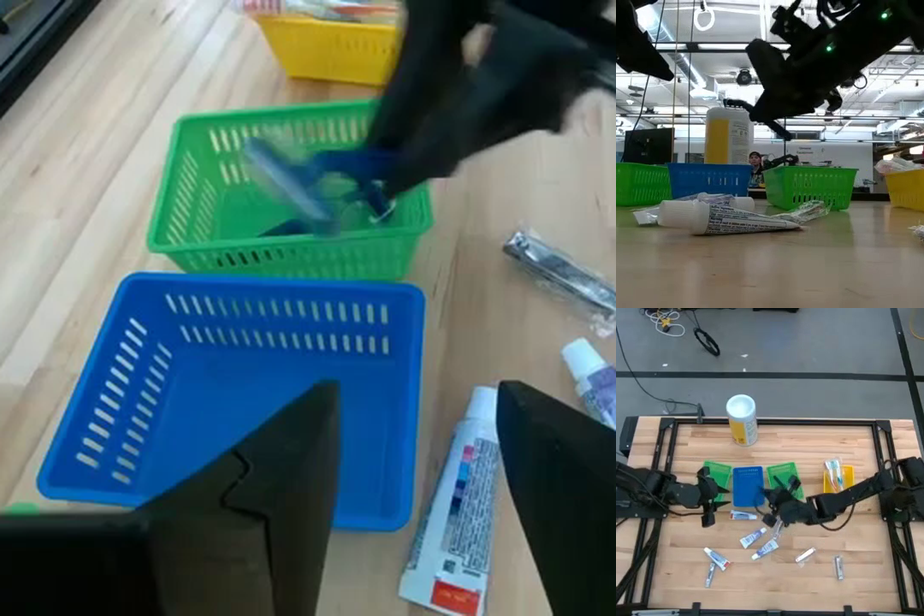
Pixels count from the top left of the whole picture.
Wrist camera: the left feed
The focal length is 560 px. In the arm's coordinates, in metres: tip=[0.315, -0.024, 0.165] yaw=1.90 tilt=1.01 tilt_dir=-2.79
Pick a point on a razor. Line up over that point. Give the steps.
Razor: at (319, 177)
Where the gripper would land: (412, 591)
Error right in the picture ≈ -0.027 m
Error up in the picture ≈ 0.092 m
Picture right, in the arm's axes = (cos(yaw), sin(yaw)) = (cos(1.90), sin(1.90)) = (-0.323, 0.946)
Picture up, in the arm's axes = (-sin(yaw), cos(yaw)) = (-0.946, -0.323)
Move = error right * picture right + error up * picture up = -0.027 * (-0.323, 0.946) + 0.092 * (-0.946, -0.323) = (-0.078, -0.055) m
New position = tip + move = (0.315, -0.024) + (-0.078, -0.055) = (0.237, -0.079) m
Distance to move = sqrt((-0.078)^2 + (-0.055)^2) = 0.095 m
Lined up before the move (within 0.02 m)? 0.095 >= 0.02, so no
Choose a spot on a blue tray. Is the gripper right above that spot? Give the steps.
Blue tray: at (163, 427)
Where the gripper would land: (412, 591)
Error right in the picture ≈ -0.127 m
Error up in the picture ≈ 0.079 m
Picture right, in the arm's axes = (cos(yaw), sin(yaw)) = (cos(1.90), sin(1.90)) = (-0.323, 0.946)
Picture up, in the arm's axes = (-sin(yaw), cos(yaw)) = (-0.946, -0.323)
Move = error right * picture right + error up * picture up = -0.127 * (-0.323, 0.946) + 0.079 * (-0.946, -0.323) = (-0.034, -0.146) m
New position = tip + move = (0.315, -0.024) + (-0.034, -0.146) = (0.281, -0.170) m
Distance to move = sqrt((-0.034)^2 + (-0.146)^2) = 0.150 m
Lined up (within 0.02 m)? 0.150 >= 0.02, so no
